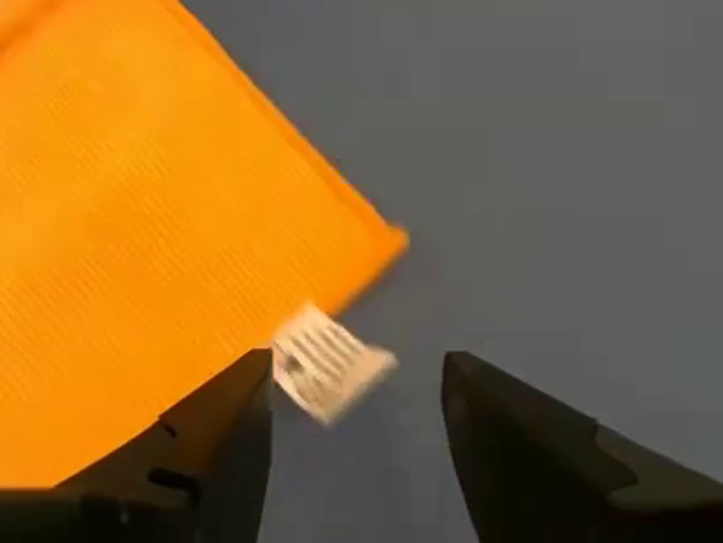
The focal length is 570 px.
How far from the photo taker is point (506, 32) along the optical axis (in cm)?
21.2

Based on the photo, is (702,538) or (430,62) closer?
(702,538)

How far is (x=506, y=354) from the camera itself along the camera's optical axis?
170 millimetres

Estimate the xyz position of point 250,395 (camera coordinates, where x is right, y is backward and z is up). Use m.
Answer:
(-0.016, -0.081, -0.018)

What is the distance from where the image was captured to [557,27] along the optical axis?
0.714 feet

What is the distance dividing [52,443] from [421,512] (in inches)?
3.80

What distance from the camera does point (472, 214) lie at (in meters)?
0.184

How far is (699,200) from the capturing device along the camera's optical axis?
203 mm

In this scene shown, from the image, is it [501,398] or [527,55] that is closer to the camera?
[501,398]

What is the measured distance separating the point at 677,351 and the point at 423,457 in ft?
0.283

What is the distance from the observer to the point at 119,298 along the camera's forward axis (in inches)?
5.88

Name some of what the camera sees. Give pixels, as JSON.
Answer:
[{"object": "small white tag", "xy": [329, 363]}]

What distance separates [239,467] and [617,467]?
0.045m

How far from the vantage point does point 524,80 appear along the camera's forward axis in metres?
0.206

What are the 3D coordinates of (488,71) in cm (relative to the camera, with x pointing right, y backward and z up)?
(4.3, -20.5, 6.9)

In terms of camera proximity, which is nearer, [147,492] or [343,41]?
[147,492]

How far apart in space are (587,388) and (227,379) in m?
0.121

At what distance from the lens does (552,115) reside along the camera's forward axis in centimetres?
20.3
